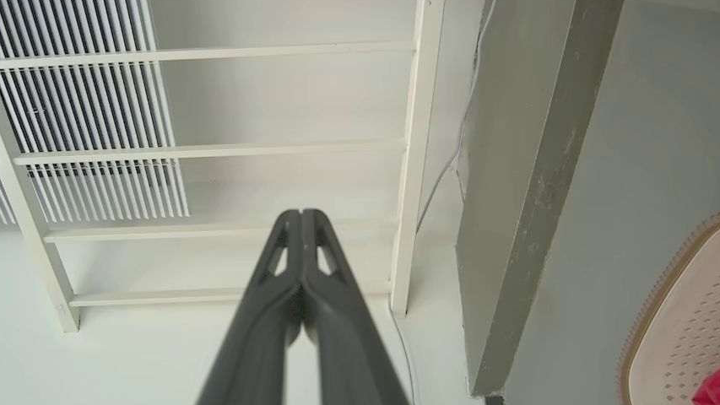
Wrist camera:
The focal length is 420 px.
Question: In terms of depth, which comes first from the camera: point <554, 59> or point <397, 58>?
Answer: Point <554, 59>.

Question: Between point <296, 179> and point <197, 18>, which is at greater depth?
Answer: Point <296, 179>.

Question: What is the distance between point <197, 18> and point <397, 58>, measured point to point (mm)?
Answer: 472mm.

Question: How far back from the lens is point <152, 347> (mm)?
Answer: 945mm.

Question: Point <251, 248> to point <317, 82>, how far (mm)?
Answer: 451mm.

Question: Let me know the depth of point <317, 82>. Report lengths in mm.
Answer: 991mm.

Question: Compute the depth of point <251, 248> in camera coordinates. Report lengths in mm.
Answer: 1042mm.

